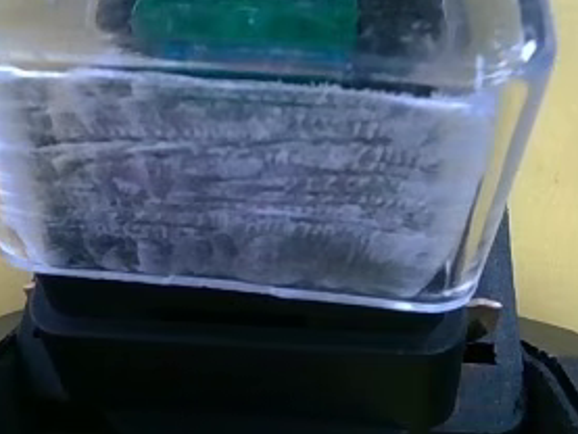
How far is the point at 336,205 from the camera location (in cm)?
6.3

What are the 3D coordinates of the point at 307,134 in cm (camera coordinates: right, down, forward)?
(0.1, -0.6, 6.0)

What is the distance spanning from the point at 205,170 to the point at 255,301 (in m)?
0.014

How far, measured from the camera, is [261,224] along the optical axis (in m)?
0.064

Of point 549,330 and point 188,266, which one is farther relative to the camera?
point 549,330

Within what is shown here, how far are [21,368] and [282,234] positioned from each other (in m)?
0.033

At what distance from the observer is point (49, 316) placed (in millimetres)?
70

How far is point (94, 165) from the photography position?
6.2 centimetres

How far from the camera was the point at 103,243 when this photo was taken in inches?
2.57

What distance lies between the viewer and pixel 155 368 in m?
0.074

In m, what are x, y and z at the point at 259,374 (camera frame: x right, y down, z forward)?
(-0.003, 0.014, 0.074)

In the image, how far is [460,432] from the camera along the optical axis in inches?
3.19

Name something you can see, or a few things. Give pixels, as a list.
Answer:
- clear cover (245, 21)

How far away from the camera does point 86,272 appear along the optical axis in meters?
0.067

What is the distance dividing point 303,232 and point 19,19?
0.027m
